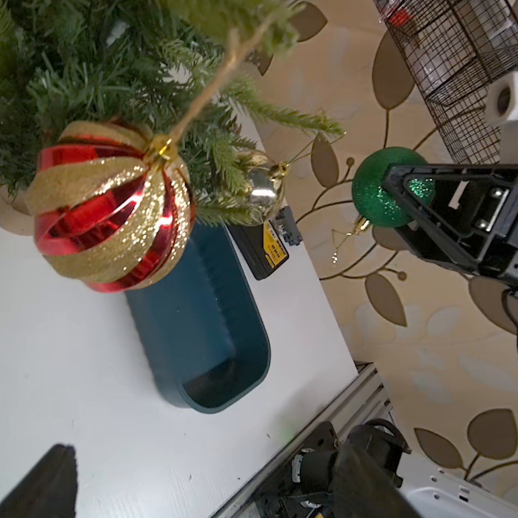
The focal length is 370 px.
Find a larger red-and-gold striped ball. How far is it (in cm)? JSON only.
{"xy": [110, 203], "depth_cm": 14.4}
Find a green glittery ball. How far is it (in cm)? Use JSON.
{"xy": [377, 206], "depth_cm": 28.4}
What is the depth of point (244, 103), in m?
0.260
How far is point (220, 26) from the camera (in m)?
0.113
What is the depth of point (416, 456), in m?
0.455
